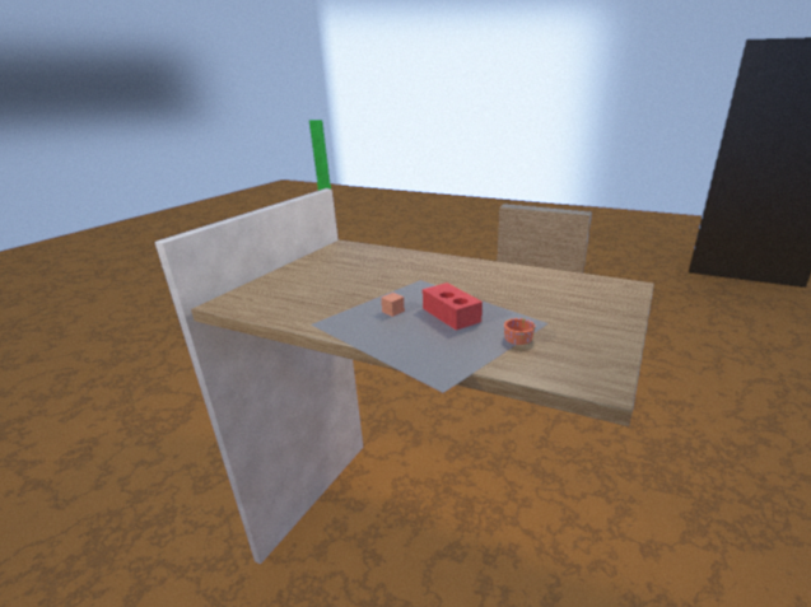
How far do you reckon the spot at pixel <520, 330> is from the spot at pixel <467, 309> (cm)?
10 cm
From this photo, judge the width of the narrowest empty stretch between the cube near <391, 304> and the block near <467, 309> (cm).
4 cm
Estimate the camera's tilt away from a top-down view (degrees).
66°
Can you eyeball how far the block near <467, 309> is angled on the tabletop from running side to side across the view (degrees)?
60°
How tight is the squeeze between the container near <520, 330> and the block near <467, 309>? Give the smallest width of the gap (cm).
6 cm
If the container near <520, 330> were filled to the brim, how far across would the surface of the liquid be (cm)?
5 cm
